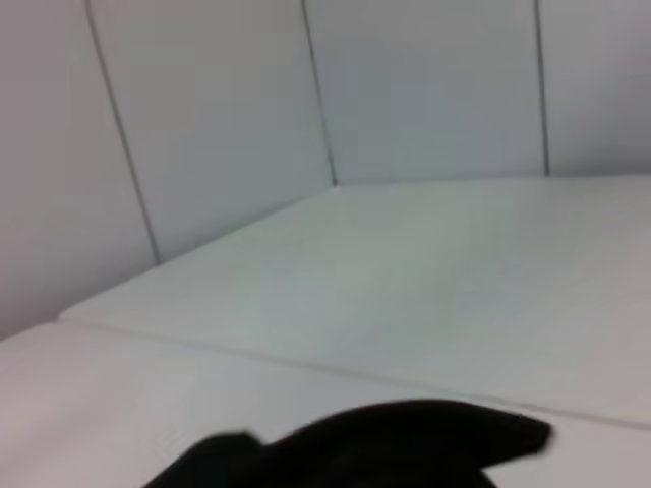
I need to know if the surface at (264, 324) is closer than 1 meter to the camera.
yes
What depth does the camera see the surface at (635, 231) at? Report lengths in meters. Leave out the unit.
0.641
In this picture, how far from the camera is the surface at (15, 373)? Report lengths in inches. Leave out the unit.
23.7
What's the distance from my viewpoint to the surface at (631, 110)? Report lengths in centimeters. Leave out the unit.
82.8
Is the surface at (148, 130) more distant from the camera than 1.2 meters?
no
